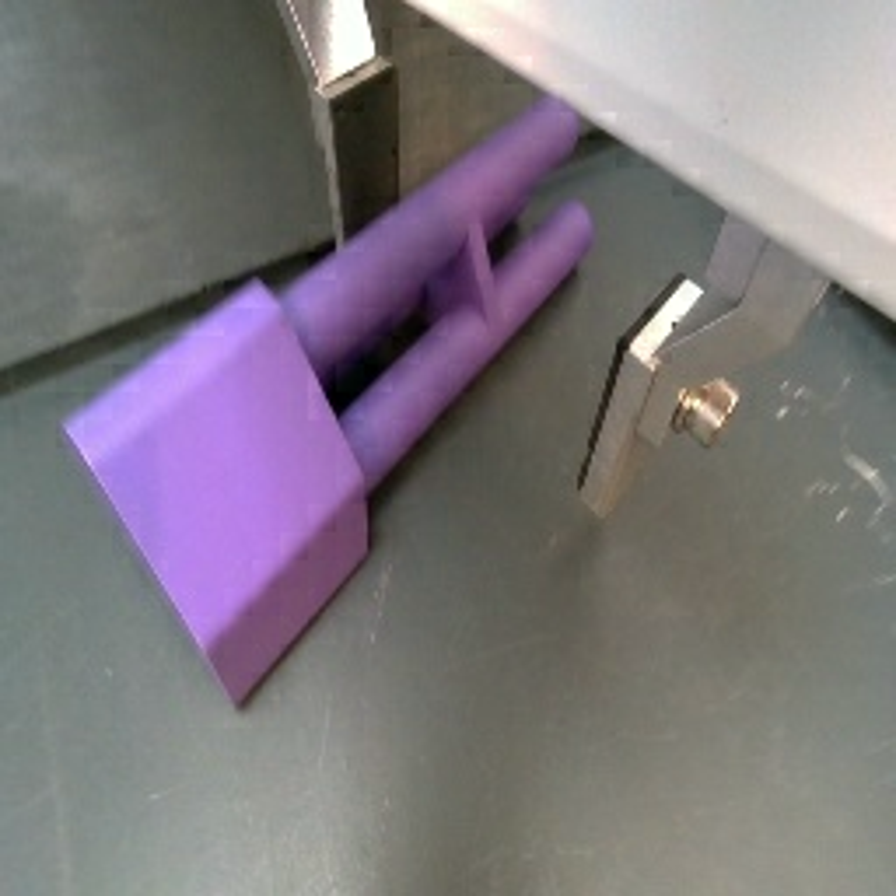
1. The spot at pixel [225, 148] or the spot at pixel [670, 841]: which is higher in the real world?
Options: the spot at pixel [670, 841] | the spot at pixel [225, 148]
the spot at pixel [225, 148]
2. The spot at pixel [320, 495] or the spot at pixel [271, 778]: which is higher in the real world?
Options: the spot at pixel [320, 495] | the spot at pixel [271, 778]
the spot at pixel [320, 495]
